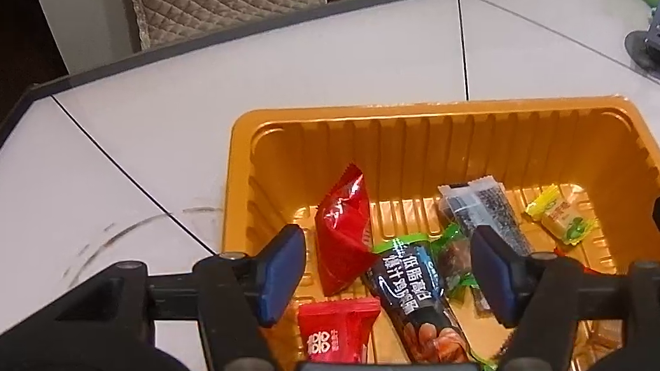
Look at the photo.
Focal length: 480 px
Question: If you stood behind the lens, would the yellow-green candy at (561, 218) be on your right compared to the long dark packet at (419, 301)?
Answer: yes

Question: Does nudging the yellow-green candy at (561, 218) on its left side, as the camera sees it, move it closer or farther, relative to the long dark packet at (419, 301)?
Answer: farther

